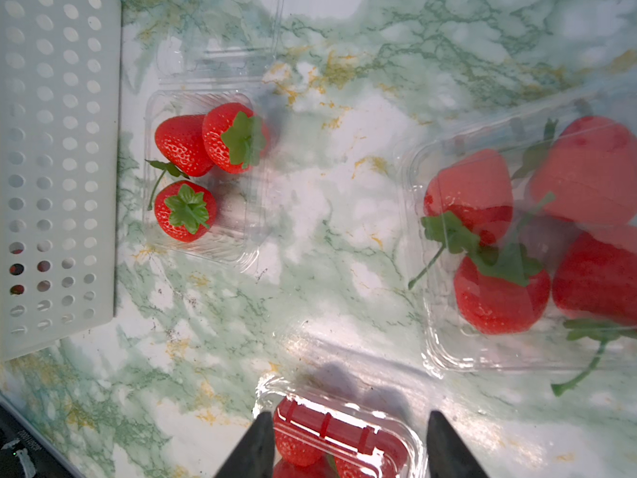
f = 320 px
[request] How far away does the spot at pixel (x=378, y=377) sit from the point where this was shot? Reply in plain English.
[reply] The spot at pixel (x=378, y=377) sits about 19.1 cm away.
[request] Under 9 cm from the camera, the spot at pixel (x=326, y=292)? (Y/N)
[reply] N
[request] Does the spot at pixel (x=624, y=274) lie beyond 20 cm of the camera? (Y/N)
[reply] N
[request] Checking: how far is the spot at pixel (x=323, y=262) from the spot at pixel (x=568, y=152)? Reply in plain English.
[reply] Roughly 13.5 cm in a straight line.
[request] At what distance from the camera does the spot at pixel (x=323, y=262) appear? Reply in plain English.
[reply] The spot at pixel (x=323, y=262) sits about 20.6 cm away.
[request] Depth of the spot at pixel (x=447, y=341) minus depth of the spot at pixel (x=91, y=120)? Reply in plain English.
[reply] Depth difference is -9.2 cm.
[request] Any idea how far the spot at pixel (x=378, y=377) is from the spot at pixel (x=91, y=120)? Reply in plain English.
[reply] I get 27.8 cm.
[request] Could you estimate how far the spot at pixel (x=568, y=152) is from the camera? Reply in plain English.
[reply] 11.9 cm, roughly.
